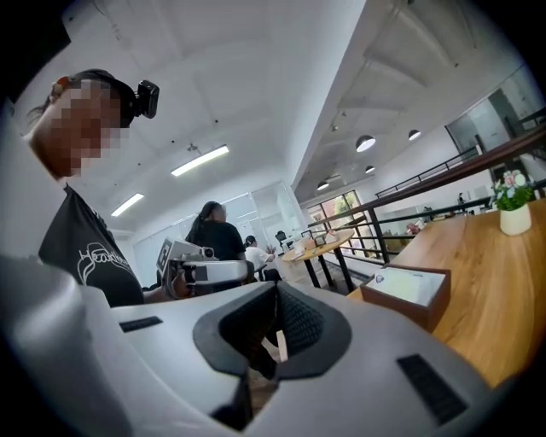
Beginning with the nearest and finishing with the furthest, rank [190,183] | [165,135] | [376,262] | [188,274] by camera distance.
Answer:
1. [188,274]
2. [376,262]
3. [165,135]
4. [190,183]

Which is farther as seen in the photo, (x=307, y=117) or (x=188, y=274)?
(x=307, y=117)

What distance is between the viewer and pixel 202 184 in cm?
361.2

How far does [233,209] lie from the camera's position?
3.584 m

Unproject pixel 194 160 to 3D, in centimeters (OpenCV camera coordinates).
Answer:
(-161.6, -117.1, 222.8)

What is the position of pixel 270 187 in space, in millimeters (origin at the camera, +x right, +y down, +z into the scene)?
(-130, -939, 3760)

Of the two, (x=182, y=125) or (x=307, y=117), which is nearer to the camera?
(x=307, y=117)

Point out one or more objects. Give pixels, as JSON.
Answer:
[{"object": "holder", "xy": [407, 293]}]

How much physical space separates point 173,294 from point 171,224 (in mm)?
4499

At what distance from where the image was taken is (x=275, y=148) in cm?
385.9

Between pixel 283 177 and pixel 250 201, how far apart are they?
122.7cm

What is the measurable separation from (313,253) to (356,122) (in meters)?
5.016

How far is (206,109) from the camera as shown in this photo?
2123 millimetres

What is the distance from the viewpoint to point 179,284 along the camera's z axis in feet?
0.513

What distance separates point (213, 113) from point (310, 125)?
2.226 meters

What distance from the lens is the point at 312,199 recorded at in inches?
249.58

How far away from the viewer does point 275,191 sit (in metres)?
3.935

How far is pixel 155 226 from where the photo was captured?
11.102 feet
